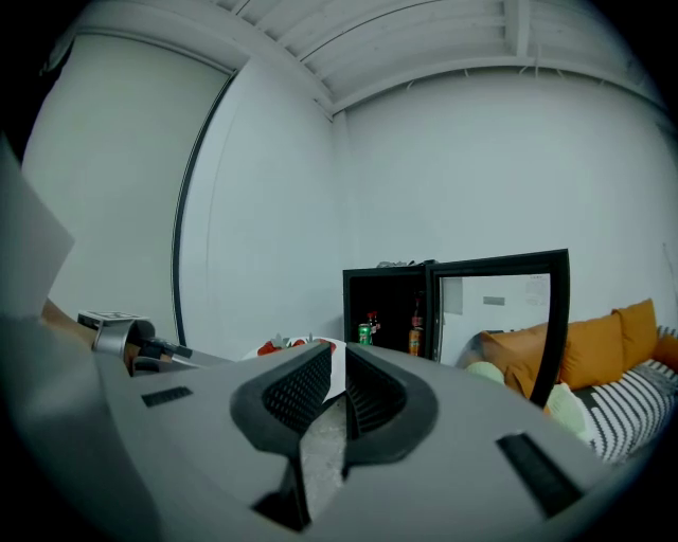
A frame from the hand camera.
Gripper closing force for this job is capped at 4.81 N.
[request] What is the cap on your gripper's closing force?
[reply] 4.81 N
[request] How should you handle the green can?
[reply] Grip it gently around its sides and keep it upright.
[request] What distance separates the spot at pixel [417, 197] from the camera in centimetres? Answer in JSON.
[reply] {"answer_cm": 88.4}
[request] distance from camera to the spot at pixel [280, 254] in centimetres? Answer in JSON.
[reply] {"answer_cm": 75.7}
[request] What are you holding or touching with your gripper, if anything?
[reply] My gripper isn't holding anything.
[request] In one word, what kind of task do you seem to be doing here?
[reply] Fetching
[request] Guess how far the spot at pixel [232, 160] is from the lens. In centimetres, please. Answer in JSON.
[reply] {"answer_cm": 56.6}
